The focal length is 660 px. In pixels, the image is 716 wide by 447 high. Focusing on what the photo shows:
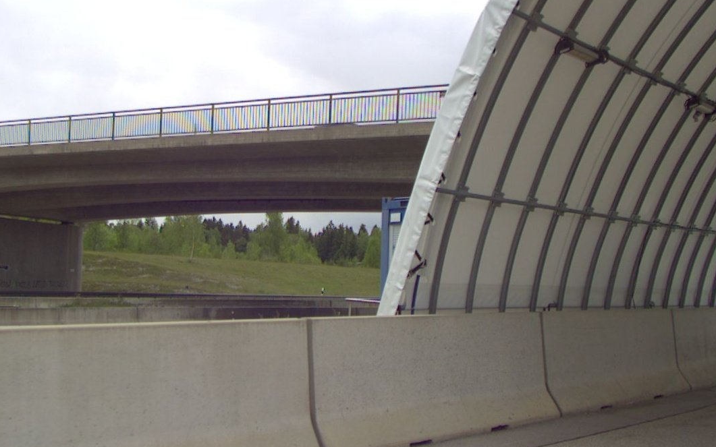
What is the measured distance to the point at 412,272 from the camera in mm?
7420

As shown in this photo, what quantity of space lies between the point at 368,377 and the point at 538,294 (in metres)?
4.11

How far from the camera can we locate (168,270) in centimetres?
6189

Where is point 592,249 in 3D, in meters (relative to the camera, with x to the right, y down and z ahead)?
(3.30, 0.38, 10.22)

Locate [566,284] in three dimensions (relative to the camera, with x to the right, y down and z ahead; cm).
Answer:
(285, 84, 979)

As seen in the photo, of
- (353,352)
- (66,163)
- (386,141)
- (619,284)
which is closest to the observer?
(353,352)

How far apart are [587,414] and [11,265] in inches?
1612

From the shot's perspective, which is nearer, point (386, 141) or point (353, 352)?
point (353, 352)

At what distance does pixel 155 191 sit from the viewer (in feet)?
116

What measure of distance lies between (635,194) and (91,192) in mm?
32573

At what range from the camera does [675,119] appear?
10359mm

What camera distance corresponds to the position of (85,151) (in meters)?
28.2

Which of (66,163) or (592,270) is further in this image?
(66,163)

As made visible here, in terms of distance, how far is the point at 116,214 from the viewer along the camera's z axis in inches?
1664

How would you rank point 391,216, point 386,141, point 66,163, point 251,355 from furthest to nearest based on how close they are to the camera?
point 66,163
point 386,141
point 391,216
point 251,355

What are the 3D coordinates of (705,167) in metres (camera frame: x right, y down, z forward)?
(5.47, -0.82, 11.81)

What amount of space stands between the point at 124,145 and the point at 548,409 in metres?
23.9

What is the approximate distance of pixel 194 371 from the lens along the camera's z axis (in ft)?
15.6

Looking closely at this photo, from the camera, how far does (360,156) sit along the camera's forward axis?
86.6 ft

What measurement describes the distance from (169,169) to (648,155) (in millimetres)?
22654

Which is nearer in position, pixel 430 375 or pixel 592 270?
pixel 430 375

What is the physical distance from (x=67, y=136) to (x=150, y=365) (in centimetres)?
2753

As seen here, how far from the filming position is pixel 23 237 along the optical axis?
4094 centimetres
